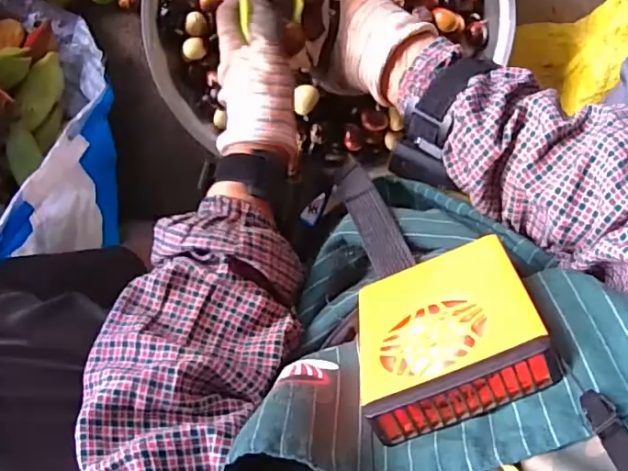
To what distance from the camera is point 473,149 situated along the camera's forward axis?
1.081 feet

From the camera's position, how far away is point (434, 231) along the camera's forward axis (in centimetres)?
34.8

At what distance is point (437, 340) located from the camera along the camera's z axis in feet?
0.817

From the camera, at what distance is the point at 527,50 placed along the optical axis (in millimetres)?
566

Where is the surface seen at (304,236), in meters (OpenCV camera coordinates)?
(-0.007, 0.000, 0.430)

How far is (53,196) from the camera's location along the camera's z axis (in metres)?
0.390

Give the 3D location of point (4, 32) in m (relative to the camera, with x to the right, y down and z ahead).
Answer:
(-0.355, -0.227, 0.541)

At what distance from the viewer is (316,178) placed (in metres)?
0.420

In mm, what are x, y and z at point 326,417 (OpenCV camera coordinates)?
(5, 82, 246)

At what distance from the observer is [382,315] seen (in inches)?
11.25

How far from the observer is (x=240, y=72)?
39.1cm

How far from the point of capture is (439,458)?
0.693 ft
